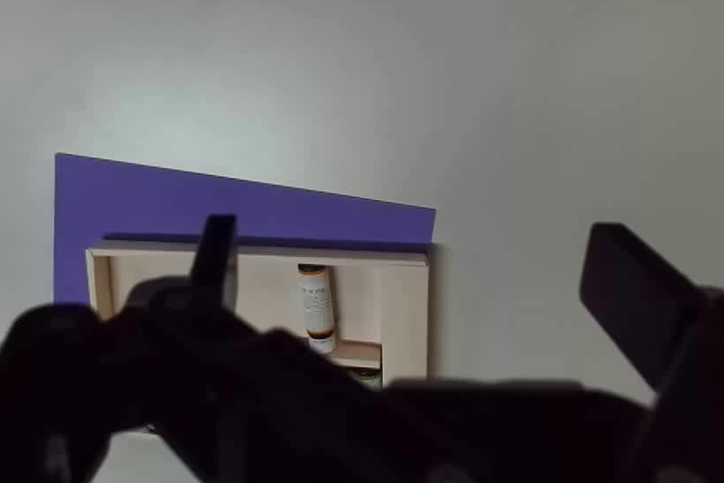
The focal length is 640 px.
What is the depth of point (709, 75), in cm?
46.2
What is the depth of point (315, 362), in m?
0.093
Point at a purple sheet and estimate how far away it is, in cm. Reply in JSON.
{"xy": [116, 195], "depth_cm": 55.8}
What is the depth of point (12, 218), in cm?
58.7
